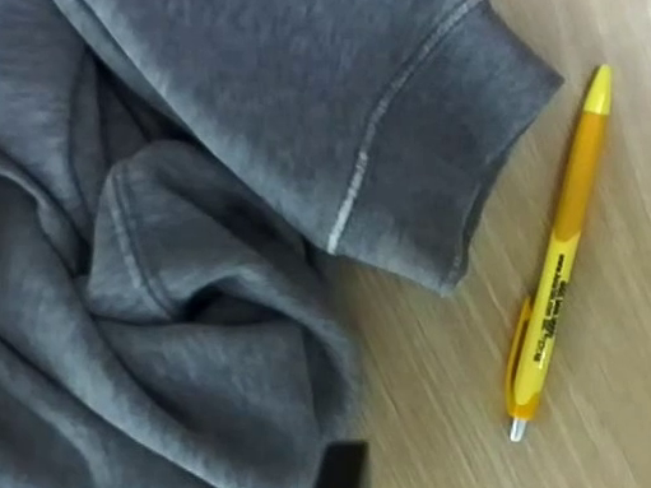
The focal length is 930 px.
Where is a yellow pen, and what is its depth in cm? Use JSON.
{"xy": [540, 310], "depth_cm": 33.8}
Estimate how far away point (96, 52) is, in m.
0.307
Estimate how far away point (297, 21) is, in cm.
30.5
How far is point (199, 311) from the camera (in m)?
0.302
